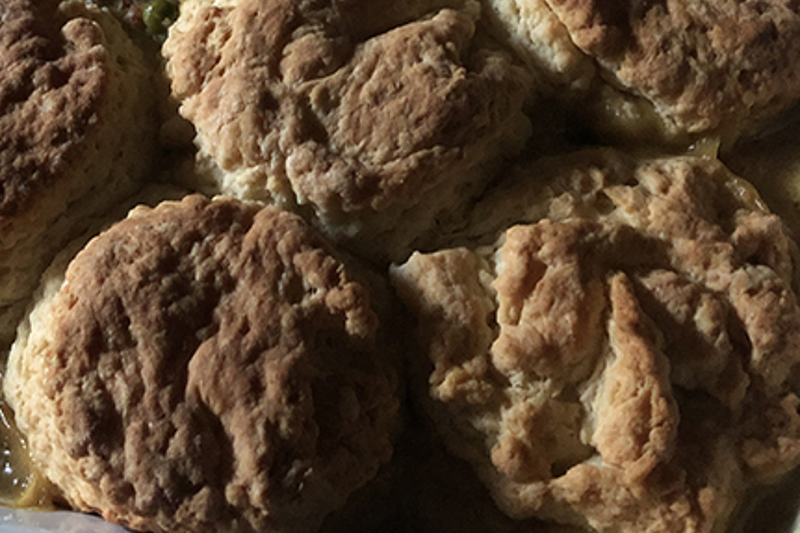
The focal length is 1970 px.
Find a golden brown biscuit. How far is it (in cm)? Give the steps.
Position in the image: (205, 374)
Opposite edges: (15, 348), (398, 403)
Span in pixels = √((398 − 15)² + (403 − 348)²) = 387 px
True span ≈ 7.3 cm
Depth = focal length × true span / span in pixels = 1970 × 7.3 / 387 = 37.2 cm
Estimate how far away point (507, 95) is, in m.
0.39
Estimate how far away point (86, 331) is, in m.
0.38
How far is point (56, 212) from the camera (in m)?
0.40
